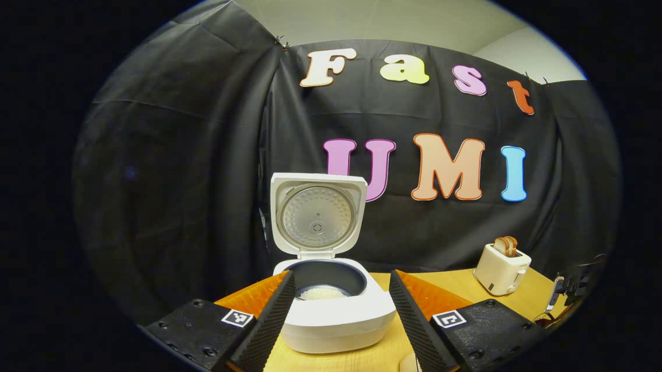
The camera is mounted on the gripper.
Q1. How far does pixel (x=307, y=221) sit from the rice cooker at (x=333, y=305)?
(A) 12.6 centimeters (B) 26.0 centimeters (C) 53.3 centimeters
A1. (B)

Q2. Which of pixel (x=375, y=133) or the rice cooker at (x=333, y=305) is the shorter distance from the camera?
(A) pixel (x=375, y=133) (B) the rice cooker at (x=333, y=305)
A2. (B)

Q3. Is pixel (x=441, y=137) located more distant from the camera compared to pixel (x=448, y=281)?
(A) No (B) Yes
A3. (B)

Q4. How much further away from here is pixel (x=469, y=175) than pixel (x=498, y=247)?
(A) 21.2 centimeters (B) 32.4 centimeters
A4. (A)

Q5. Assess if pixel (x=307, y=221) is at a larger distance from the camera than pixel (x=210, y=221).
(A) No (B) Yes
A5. (A)

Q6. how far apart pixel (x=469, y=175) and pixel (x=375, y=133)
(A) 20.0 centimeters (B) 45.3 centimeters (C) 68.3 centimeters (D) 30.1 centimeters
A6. (B)

